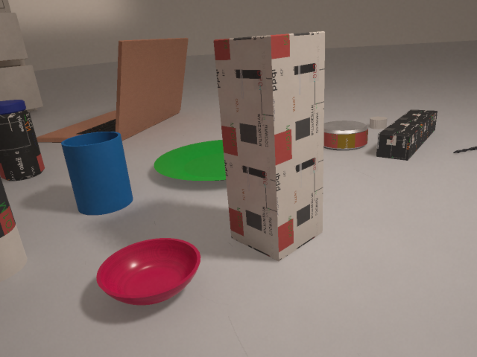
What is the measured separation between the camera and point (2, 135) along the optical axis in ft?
1.846

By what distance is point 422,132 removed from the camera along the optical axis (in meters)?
0.608

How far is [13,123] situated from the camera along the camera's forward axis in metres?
0.564

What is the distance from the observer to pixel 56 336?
262 mm

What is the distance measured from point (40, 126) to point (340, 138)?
85.3cm

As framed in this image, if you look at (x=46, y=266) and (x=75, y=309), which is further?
(x=46, y=266)

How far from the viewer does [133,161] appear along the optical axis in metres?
0.653

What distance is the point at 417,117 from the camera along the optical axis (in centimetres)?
64.9

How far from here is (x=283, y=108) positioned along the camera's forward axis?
28.7 centimetres

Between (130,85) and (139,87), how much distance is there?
0.140 feet

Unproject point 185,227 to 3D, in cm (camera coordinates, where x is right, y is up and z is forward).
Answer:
(-5.9, -5.4, 40.4)

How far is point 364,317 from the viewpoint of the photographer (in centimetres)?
25.8

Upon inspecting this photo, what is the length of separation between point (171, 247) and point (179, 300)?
0.058 m

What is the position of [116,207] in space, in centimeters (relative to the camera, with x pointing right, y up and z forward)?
(-15.3, -3.6, 45.6)

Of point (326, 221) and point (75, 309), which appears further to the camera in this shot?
point (326, 221)

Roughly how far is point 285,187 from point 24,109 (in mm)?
490

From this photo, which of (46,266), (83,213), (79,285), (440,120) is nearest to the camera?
(79,285)
